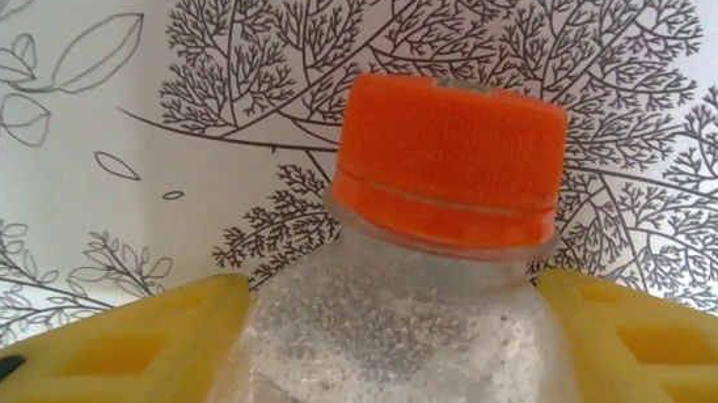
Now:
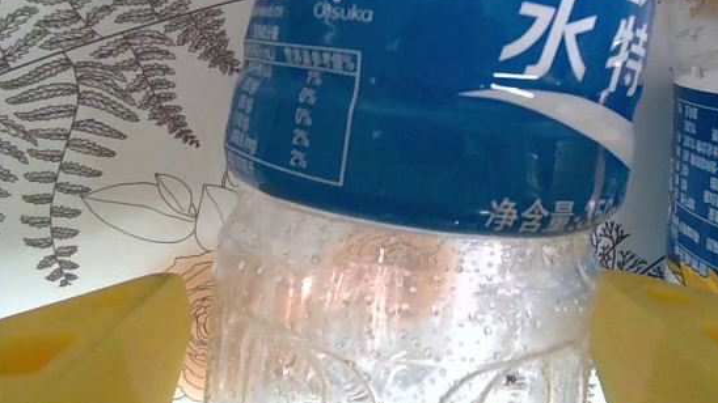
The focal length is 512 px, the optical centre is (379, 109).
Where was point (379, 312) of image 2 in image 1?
out of view
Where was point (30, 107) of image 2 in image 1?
out of view
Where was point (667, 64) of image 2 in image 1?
out of view
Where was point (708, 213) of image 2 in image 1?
out of view
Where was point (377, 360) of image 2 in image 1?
out of view
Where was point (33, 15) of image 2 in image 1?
out of view
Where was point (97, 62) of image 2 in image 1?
out of view
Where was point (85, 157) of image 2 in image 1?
out of view
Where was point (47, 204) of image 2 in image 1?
out of view
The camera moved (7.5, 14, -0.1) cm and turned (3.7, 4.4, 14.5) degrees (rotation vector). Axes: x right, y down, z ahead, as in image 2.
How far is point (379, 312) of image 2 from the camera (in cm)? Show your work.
Match in image 1: out of view, so can't triangulate
Depth by eye ≈ 6.5 cm
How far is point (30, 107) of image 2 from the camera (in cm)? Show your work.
Match in image 1: out of view, so can't triangulate
Depth by eye ≈ 11.1 cm
